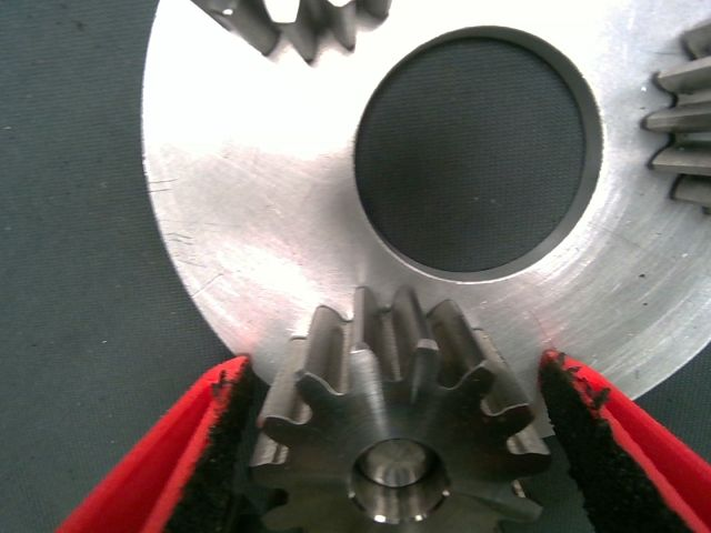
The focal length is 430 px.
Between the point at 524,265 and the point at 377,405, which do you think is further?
the point at 524,265

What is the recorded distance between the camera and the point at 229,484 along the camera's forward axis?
0.260 feet

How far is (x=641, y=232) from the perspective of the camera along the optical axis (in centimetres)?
9.2

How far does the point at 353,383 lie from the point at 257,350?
35 millimetres

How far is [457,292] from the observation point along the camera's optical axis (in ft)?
0.317

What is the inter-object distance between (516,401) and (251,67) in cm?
7.9

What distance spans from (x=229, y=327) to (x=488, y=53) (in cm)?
8.2

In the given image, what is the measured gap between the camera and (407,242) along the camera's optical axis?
9.8cm

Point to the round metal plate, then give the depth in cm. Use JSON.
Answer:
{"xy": [256, 222], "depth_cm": 9.1}

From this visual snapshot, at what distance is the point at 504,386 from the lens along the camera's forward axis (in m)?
0.077

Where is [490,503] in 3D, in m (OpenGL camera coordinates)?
(0.024, -0.046, -0.080)

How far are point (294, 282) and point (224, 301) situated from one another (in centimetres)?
1.7

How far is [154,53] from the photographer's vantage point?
0.268 ft

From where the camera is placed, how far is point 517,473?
3.06 inches

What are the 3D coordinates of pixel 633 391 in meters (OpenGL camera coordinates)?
(0.066, -0.032, -0.103)

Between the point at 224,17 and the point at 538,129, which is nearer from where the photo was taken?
the point at 224,17

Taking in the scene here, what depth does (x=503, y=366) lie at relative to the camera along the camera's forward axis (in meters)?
0.080
